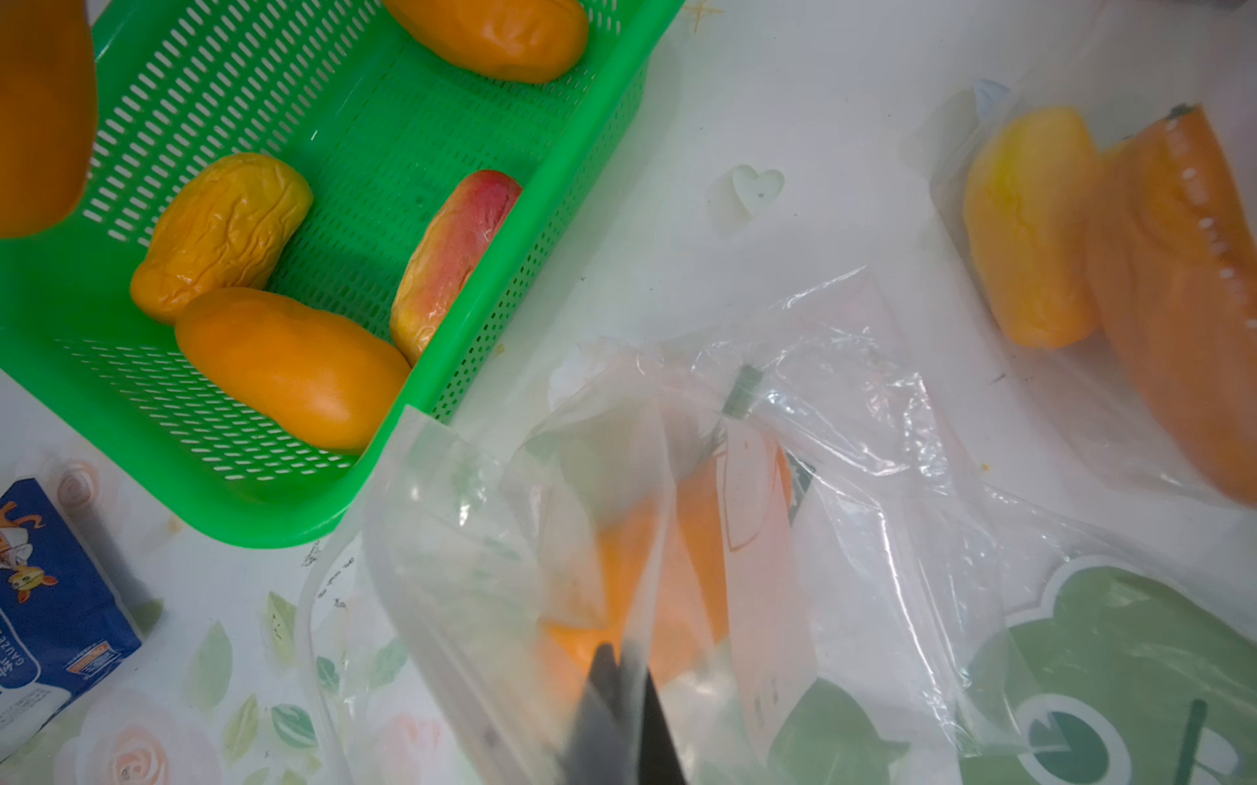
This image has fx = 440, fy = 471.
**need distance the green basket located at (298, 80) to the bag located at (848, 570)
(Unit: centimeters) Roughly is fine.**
It's about 45 centimeters.

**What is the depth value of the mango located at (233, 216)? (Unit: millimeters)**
Close to 262 millimeters.

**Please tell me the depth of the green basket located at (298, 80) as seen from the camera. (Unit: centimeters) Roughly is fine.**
It's about 30 centimeters away.

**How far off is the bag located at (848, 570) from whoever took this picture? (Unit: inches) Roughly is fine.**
10 inches.

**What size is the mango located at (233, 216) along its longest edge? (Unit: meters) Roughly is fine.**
0.11 meters, roughly.

